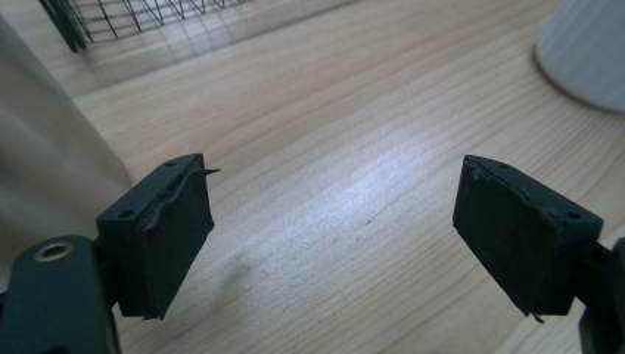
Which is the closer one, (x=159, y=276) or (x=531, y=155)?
(x=159, y=276)

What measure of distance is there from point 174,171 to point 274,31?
6.01 inches

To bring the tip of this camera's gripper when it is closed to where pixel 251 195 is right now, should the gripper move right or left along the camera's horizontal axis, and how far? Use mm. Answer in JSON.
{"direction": "left", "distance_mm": 38}

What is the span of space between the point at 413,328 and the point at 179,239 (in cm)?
9.5

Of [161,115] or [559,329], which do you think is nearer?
[559,329]

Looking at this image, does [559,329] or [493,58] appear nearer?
[559,329]

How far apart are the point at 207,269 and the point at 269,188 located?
44 mm

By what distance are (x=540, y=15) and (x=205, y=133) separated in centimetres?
25.3

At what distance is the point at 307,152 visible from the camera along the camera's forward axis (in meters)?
0.161

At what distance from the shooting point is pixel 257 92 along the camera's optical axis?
0.178 meters

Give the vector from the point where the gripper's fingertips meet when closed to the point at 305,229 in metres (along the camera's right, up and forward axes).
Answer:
(-0.013, -0.021, 0.030)

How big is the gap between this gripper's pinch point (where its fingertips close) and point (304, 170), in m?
0.047

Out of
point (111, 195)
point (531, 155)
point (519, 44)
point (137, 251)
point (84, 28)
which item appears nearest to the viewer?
point (137, 251)

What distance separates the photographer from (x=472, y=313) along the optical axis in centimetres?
12.8

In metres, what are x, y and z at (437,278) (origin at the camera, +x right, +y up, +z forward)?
(0.052, -0.042, 0.134)

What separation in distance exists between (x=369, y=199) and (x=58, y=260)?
0.117m

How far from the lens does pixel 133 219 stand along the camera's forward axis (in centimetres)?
6.4

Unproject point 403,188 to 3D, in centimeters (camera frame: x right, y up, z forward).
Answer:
(4.4, -0.5, 15.4)

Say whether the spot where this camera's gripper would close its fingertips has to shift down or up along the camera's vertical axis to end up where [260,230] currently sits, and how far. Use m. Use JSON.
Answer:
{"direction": "down", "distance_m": 0.021}

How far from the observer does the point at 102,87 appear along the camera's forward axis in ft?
0.568

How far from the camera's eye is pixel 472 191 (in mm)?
92

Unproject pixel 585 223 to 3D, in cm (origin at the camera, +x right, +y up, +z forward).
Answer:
(5.4, -0.9, 6.3)

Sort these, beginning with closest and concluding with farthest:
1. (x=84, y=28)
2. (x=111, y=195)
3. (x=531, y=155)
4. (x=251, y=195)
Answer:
1. (x=111, y=195)
2. (x=251, y=195)
3. (x=531, y=155)
4. (x=84, y=28)

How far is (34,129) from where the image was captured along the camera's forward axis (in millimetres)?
88

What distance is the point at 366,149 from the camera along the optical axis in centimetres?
16.4

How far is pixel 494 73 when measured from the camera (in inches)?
7.84

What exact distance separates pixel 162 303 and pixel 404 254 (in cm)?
9.9
